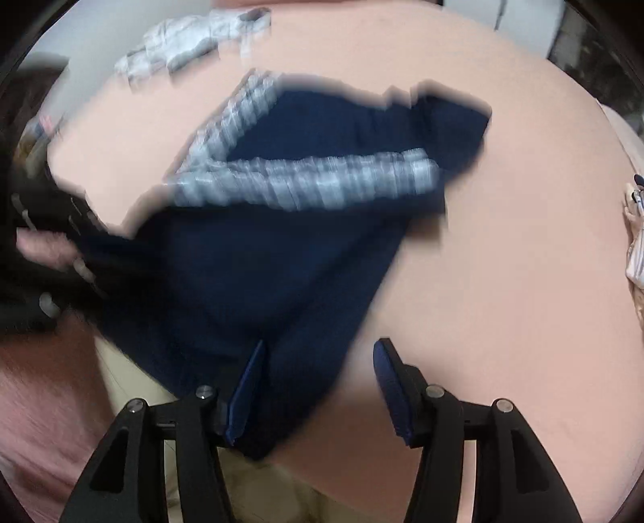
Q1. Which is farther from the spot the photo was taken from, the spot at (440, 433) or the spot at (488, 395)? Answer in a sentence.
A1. Of the spot at (440, 433) and the spot at (488, 395), the camera is farther from the spot at (488, 395).

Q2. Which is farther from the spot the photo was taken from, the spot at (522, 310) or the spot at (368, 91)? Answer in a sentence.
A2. Of the spot at (522, 310) and the spot at (368, 91), the camera is farther from the spot at (368, 91).

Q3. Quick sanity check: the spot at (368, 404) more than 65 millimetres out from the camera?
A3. Yep

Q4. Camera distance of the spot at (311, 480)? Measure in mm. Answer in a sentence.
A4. The spot at (311, 480) appears at a camera distance of 118 millimetres.

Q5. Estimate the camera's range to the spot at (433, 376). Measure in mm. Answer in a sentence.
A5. The z-distance from the camera to the spot at (433, 376) is 134 millimetres.

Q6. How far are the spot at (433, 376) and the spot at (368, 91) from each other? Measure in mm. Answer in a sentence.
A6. The distance of the spot at (433, 376) from the spot at (368, 91) is about 299 millimetres.

